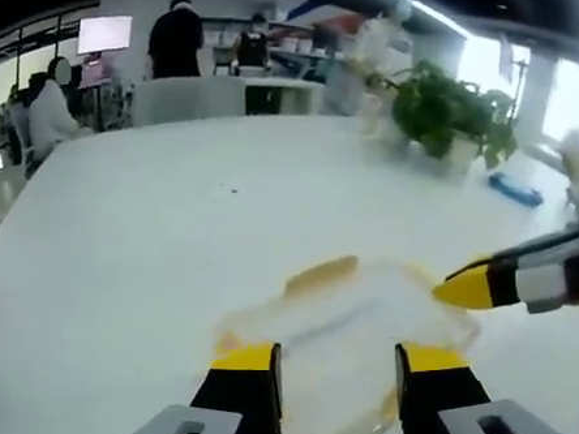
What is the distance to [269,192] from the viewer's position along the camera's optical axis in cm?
47.0

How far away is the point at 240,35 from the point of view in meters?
3.229

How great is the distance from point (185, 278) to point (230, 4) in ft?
15.674

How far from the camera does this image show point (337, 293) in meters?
0.281

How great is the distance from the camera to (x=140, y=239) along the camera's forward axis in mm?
333

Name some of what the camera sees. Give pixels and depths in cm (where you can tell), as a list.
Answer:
- clear container [338,349]
- white table [123,253]: 30.5 cm

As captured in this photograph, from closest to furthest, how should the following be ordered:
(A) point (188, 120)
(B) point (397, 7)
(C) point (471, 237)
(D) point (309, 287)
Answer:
1. (D) point (309, 287)
2. (C) point (471, 237)
3. (A) point (188, 120)
4. (B) point (397, 7)

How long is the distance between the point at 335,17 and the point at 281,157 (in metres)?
5.228

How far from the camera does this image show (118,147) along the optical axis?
2.116 feet

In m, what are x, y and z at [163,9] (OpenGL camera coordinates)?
(-2.040, 2.978, -2.901)

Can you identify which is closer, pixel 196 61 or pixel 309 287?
pixel 309 287

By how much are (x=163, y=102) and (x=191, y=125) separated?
0.472 feet

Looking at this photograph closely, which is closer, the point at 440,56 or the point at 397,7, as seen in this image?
the point at 397,7

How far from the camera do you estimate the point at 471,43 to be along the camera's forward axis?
3.558 metres

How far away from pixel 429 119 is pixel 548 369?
0.604 meters

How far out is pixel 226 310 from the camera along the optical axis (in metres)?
0.254

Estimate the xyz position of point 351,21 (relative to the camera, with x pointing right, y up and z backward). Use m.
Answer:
(1.047, 3.895, -4.377)

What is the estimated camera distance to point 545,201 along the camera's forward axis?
0.593 metres
